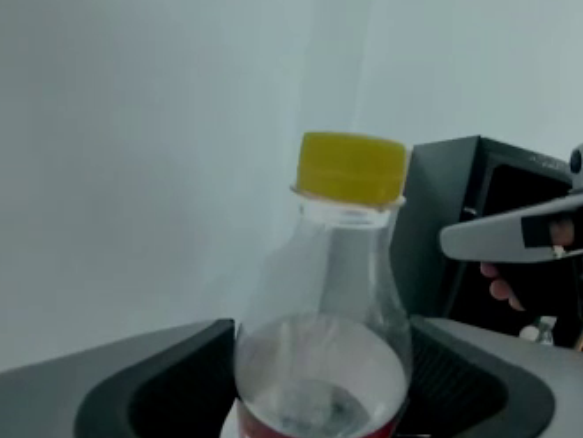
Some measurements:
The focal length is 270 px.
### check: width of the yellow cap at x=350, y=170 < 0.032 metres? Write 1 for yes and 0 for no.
1

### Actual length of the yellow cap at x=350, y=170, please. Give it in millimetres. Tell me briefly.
End to end, the yellow cap at x=350, y=170 spans about 27 millimetres.

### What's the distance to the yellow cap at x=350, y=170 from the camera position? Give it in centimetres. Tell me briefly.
The distance between the lens and the yellow cap at x=350, y=170 is 6.1 centimetres.

